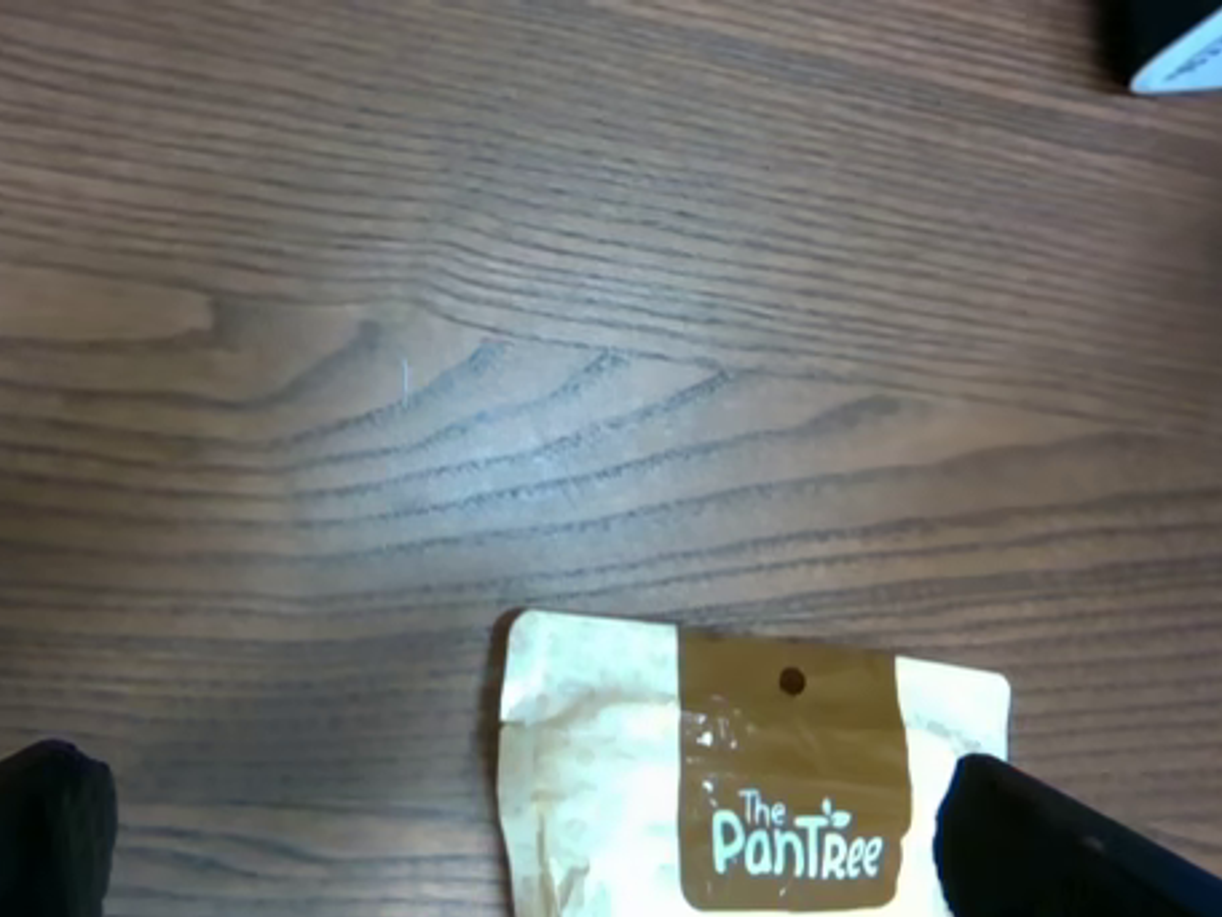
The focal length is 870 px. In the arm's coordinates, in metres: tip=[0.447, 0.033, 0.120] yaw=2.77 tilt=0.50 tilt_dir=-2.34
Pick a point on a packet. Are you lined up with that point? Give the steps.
Packet: at (724, 765)
Where the gripper would land: (407, 621)
Offset right in the image ≈ 0.075 m
Offset up in the image ≈ -0.034 m
Image right, in the arm's axes = (cos(yaw), sin(yaw)) = (cos(2.77), sin(2.77)) = (-0.932, 0.363)
Image up, in the arm's axes = (-sin(yaw), cos(yaw)) = (-0.363, -0.932)
Move = offset right × image right + offset up × image up = 0.075 × (-0.932, 0.363) + (-0.034) × (-0.363, -0.932) = (-0.058, 0.059) m
Goal = tip + move = (0.447, 0.033) + (-0.058, 0.059) = (0.389, 0.092) m
Distance to move = √((-0.058)² + 0.059²) = 0.083 m
Lined up (within 0.02 m)? 0.083 ≥ 0.02, so no
